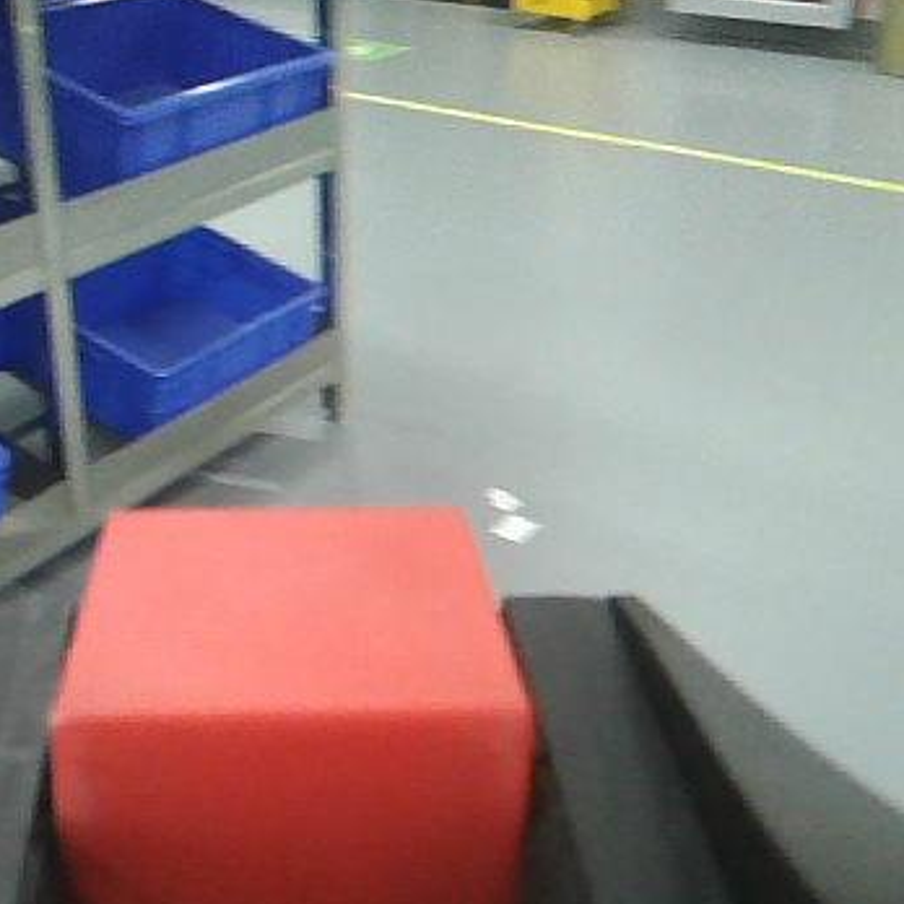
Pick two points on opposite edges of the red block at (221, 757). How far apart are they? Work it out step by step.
Physical size ≈ 3.3 cm
Opposite edges: (53, 757), (531, 757)
Size in pixels = 531 - 53 = 478 px
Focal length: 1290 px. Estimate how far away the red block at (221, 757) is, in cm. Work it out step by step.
Distance = focal length · physical size / size in pixels = 1290 · 3.3 / 478 = 8.9 cm
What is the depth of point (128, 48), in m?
2.07
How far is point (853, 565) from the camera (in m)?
1.91
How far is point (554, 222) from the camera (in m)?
3.25
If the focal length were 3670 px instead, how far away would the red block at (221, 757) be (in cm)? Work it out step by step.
Distance = focal length · physical size / size in pixels = 3670 · 3.3 / 478 = 25.3 cm
